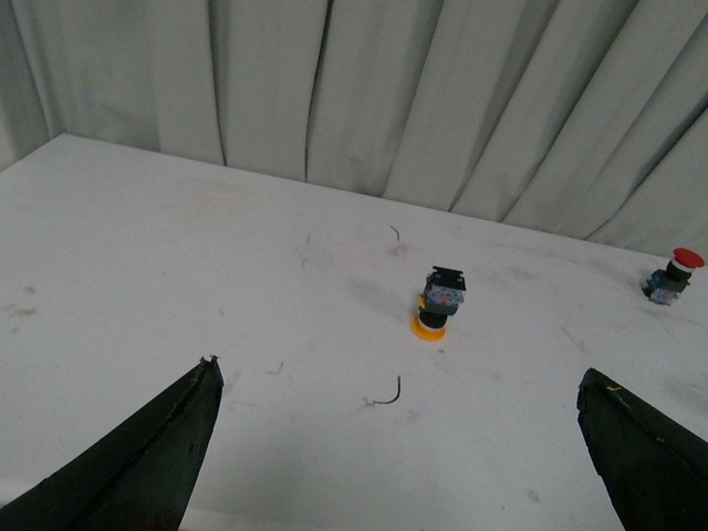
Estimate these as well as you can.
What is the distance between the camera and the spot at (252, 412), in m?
0.367
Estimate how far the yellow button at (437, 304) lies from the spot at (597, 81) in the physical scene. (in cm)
34.1
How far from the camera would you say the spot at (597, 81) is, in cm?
52.0
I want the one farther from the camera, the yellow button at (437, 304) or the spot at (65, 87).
spot at (65, 87)
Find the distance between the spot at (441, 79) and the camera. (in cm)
53.7
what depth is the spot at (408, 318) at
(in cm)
49.3
